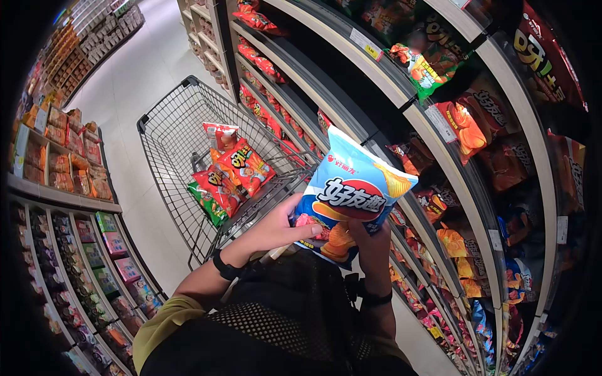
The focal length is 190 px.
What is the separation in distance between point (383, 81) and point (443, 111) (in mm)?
161

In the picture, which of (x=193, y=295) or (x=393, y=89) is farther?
(x=393, y=89)

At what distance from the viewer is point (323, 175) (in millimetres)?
298

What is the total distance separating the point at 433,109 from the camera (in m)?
0.336

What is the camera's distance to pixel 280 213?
328 mm

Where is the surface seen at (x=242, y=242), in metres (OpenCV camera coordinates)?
(-0.106, 0.105, 0.318)

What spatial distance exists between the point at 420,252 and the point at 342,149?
0.728 meters

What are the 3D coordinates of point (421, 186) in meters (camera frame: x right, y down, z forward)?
(0.421, 0.012, 0.596)

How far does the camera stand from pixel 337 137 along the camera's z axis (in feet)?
0.946

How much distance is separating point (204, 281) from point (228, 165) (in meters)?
0.581

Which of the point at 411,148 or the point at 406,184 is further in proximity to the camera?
the point at 411,148

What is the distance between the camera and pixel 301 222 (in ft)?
1.075

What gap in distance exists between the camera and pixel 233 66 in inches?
39.83

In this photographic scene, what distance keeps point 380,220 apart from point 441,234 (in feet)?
1.618

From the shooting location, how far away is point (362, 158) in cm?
28.7

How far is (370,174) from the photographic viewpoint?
27.8 cm

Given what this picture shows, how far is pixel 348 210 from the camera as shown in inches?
11.65

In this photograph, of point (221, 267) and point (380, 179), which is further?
point (221, 267)

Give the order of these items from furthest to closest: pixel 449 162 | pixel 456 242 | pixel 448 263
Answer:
pixel 448 263 > pixel 456 242 > pixel 449 162

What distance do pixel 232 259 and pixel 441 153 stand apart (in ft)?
1.628

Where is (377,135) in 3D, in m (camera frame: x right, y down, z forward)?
(0.264, -0.169, 0.643)

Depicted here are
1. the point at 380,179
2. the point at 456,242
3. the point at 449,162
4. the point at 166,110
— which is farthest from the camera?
the point at 166,110

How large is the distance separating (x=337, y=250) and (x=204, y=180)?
0.602 m
